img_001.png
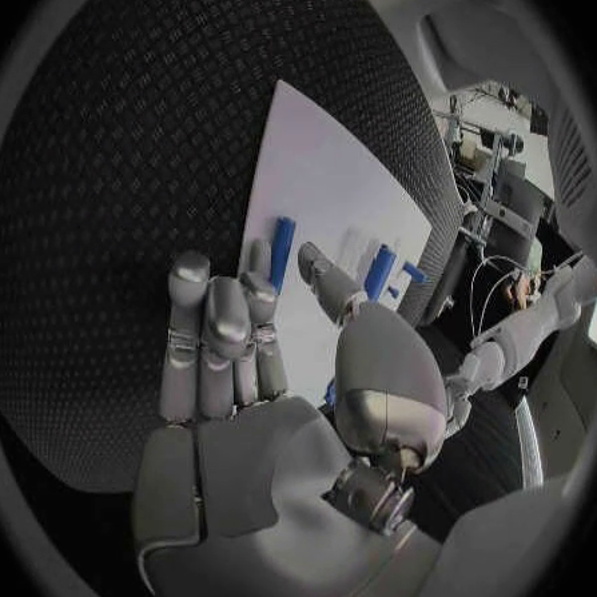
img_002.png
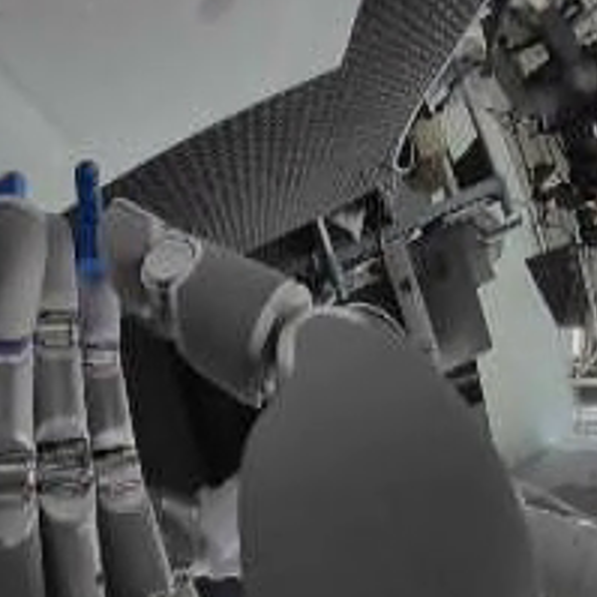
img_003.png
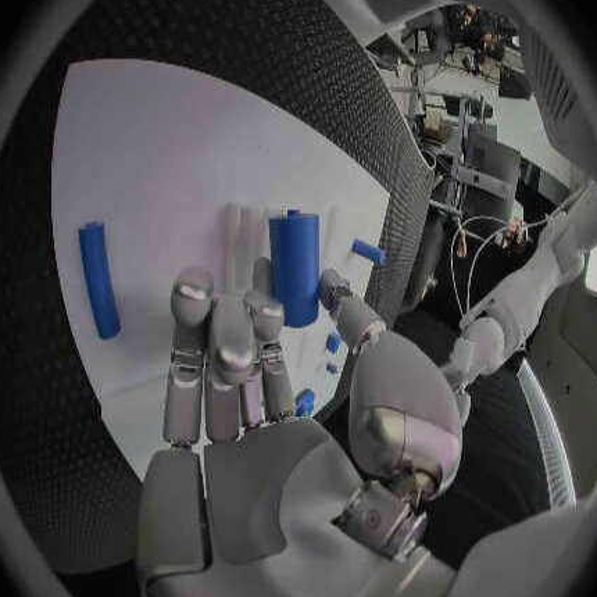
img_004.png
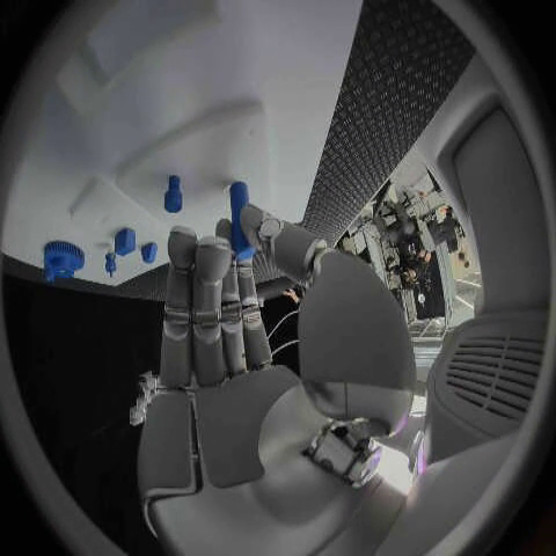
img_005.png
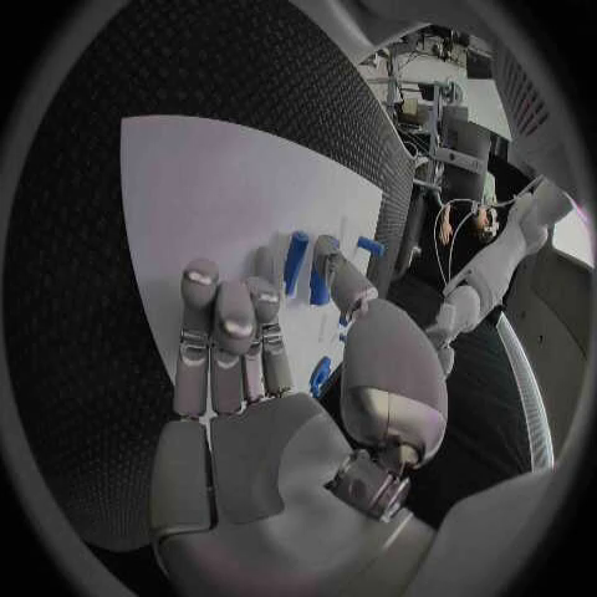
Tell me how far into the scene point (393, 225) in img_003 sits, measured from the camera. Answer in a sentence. The depth of point (393, 225) in img_003 is 34.8 cm.
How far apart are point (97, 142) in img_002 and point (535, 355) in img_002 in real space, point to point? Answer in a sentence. The Euclidean distance from point (97, 142) in img_002 to point (535, 355) in img_002 measures 353.4 cm.
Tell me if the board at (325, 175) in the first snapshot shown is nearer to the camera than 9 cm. Nope
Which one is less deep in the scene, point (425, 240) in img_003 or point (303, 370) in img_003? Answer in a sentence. Comparing how far point (425, 240) in img_003 and point (303, 370) in img_003 are from the camera, the nearer is point (303, 370) in img_003.
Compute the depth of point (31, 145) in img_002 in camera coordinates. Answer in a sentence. The distance from the camera to point (31, 145) in img_002 is 15.5 cm.
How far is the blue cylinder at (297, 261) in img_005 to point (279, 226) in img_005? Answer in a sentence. The blue cylinder at (297, 261) in img_005 and point (279, 226) in img_005 are 3.1 cm apart.
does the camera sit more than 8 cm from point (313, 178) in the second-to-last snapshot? Yep
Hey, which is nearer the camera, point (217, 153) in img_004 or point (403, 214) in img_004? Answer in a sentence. In the comparison between point (217, 153) in img_004 and point (403, 214) in img_004, the closer to the camera is point (217, 153) in img_004.
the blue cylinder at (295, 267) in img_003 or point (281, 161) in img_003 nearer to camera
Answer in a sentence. Looking at the blue cylinder at (295, 267) in img_003 and point (281, 161) in img_003, what sits nearer the lens is the blue cylinder at (295, 267) in img_003.
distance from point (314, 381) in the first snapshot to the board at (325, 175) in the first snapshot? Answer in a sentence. The Euclidean distance from point (314, 381) in the first snapshot to the board at (325, 175) in the first snapshot measures 25.8 cm.
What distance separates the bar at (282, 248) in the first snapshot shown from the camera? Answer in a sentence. From the look of it, the bar at (282, 248) in the first snapshot shown is 12.3 cm from the camera.
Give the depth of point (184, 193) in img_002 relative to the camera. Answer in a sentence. The depth of point (184, 193) in img_002 is 33.3 cm.
